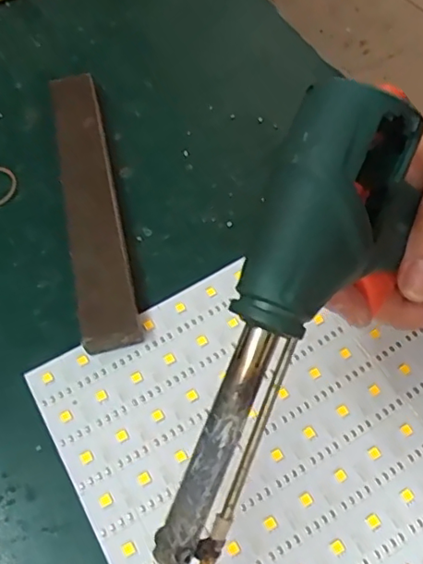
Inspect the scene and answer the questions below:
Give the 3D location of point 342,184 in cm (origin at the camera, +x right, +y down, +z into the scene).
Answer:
(4.1, -3.1, 18.1)

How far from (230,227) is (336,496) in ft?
0.538

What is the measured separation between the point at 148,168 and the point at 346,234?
215mm

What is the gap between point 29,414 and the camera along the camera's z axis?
29.4cm

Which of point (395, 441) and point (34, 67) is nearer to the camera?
point (395, 441)

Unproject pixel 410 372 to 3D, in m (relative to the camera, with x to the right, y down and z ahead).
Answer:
(0.100, 0.045, 0.285)

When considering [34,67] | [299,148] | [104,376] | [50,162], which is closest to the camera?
[299,148]

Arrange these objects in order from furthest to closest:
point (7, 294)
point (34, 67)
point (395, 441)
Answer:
1. point (34, 67)
2. point (7, 294)
3. point (395, 441)

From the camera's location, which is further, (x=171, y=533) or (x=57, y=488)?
(x=57, y=488)

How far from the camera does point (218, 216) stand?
35.4 centimetres

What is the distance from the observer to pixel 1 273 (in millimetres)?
343

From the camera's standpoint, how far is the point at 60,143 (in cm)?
38.2

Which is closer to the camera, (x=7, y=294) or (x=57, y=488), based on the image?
(x=57, y=488)

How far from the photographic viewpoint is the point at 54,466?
0.280 m

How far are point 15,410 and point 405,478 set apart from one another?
19.2 cm

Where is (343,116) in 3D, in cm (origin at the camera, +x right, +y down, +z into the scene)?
(4.2, -5.3, 18.3)

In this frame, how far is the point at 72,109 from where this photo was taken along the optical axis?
0.393 meters

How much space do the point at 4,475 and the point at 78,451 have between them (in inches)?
1.40

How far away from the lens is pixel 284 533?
25.5 cm

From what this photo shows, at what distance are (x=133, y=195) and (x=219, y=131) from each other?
3.05 inches

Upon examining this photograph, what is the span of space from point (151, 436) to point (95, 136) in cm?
19.7

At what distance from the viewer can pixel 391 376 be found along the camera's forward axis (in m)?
0.286

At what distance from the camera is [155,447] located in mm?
280
